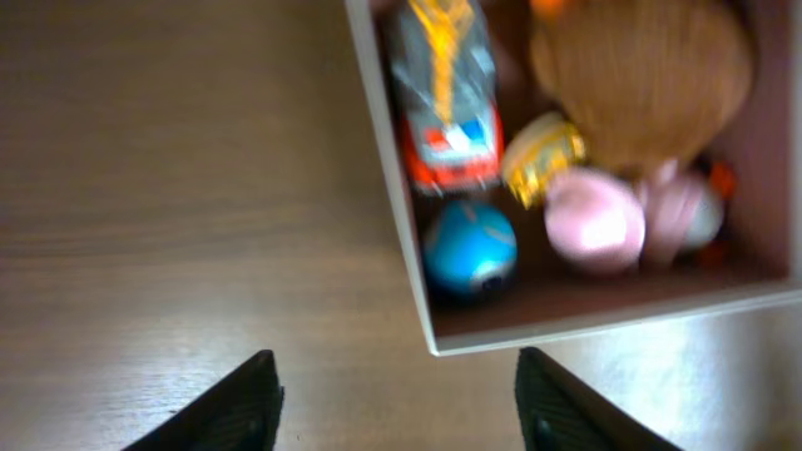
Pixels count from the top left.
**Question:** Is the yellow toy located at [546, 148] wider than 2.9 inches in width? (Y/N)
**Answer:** N

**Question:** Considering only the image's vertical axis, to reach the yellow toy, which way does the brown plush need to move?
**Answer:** down

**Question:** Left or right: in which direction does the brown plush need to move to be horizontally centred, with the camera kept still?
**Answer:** left

